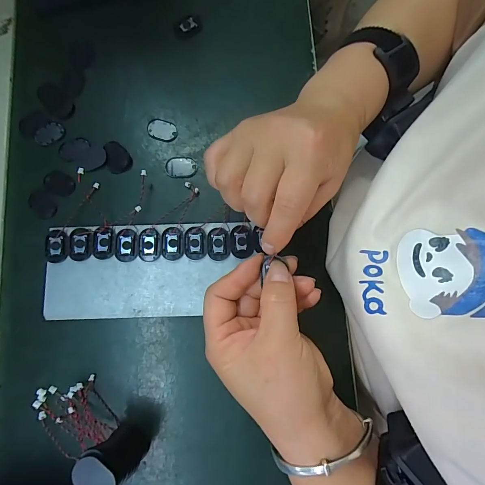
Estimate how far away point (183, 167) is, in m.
0.29
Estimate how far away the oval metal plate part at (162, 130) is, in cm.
30.2
